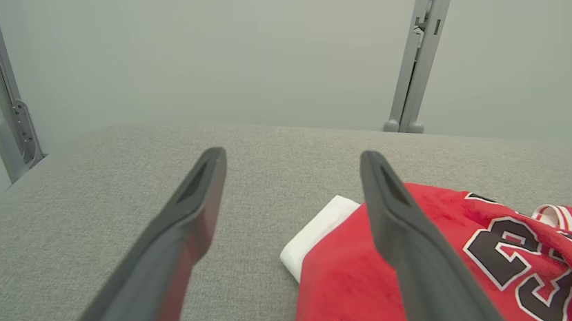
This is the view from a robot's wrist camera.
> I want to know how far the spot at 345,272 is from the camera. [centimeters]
23.7 cm
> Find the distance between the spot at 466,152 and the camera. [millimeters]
488 mm
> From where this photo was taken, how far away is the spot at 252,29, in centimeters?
77.4 cm
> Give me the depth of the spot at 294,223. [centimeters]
33.0 cm
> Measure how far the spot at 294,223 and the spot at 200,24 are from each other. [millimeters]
614 mm
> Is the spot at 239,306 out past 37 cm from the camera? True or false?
false
